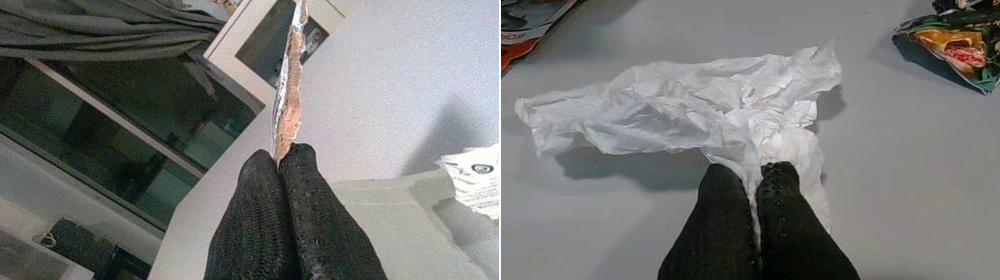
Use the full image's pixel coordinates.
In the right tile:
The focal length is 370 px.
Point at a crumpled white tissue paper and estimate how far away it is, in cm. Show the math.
Position in the image: (694, 108)
Edge pixels: (519, 116), (811, 132)
Size in the image = √((811 - 519)² + (132 - 116)²) = 292 px
Real size ≈ 9.2 cm
Depth = focal length × real size / size in the image = 370 × 9.2 / 292 = 11.7 cm
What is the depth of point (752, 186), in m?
0.092
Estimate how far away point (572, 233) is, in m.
0.095
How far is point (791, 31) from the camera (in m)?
0.172
